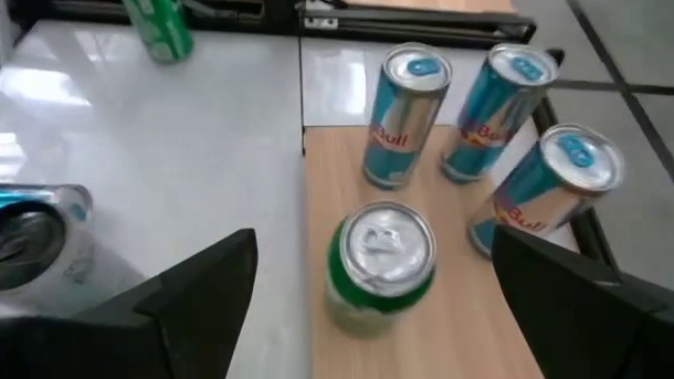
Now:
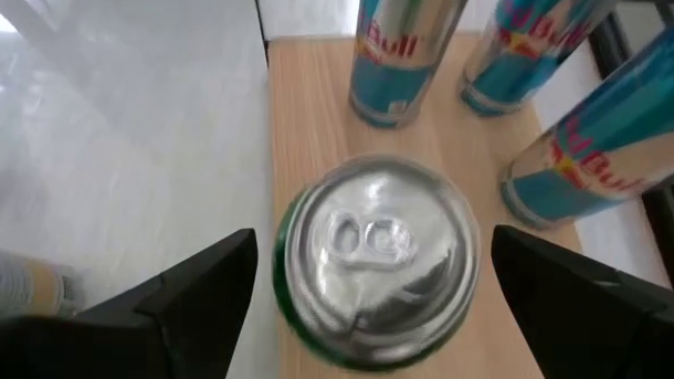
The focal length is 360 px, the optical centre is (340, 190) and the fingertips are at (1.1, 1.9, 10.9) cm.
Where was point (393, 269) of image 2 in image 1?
[393, 255]
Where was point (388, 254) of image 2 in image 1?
[390, 249]
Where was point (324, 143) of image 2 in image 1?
[344, 199]
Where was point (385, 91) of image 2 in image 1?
[386, 165]
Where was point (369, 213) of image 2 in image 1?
[382, 228]
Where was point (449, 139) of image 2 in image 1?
[431, 198]
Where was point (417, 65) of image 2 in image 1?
[407, 150]
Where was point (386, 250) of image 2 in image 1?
[389, 244]
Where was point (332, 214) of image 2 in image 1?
[363, 227]
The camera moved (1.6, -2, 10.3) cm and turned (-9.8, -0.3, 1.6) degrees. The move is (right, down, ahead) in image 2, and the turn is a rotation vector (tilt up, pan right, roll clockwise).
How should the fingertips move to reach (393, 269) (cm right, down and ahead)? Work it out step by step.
Match in image 1: (393, 255)
Lens distortion: small
Without the rotation = (393, 255) rotated by (9.8, 0.3, -1.6) degrees = (395, 191)
Disparity in y = 191 − 269 = -78 px
Pixels from centre = 191 − 190 = 1 px
Depth = (focal length × move down − pixels from centre × move ahead) / disparity = (360 × (-2) − 1 × 10.3) / (-78) = (-720 − 10.3) / (-78) = -730.3 / (-78) = 9.4 cm
Right of the camera = (x − centre x) × depth / focal length = (393 − 340) × 9.4 / 360 = 1.4 cm
Down from the camera = (y − centre y) × depth / focal length = (269 − 190) × 9.4 / 360 = 2.1 cm
Offset = (right, down, depth) − fingertips = (1.4, 2.1, 9.4) − (1.1, 1.9, 10.9) = (0.3, 0.2, -1.5) cm
Between the fingers? yes
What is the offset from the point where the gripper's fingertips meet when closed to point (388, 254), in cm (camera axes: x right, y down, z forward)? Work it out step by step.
Match in image 1: (390, 249)
Lens distortion: small
Without the rotation = (390, 249) rotated by (9.8, 0.3, -1.6) degrees = (392, 186)
Disparity in y = 186 − 254 = -68 px
Pixels from centre = 186 − 190 = -4 px
Depth = (focal length × move down − pixels from centre × move ahead) / disparity = (360 × (-2) − (-4) × 10.3) / (-68) = (-720 − (-41.2)) / (-68) = -678.8 / (-68) = 10.0 cm
Right of the camera = (x − centre x) × depth / focal length = (388 − 340) × 10.0 / 360 = 1.3 cm
Down from the camera = (y − centre y) × depth / focal length = (254 − 190) × 10.0 / 360 = 1.8 cm
Offset = (right, down, depth) − fingertips = (1.3, 1.8, 10.0) − (1.1, 1.9, 10.9) = (0.2, -0.1, -0.9) cm
Between the fingers? yes
